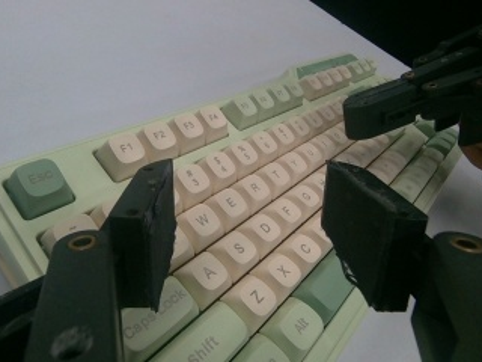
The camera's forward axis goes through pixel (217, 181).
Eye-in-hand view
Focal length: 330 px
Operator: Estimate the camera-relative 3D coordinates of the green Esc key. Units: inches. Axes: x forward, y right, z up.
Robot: (4.6, -2.5, -0.1)
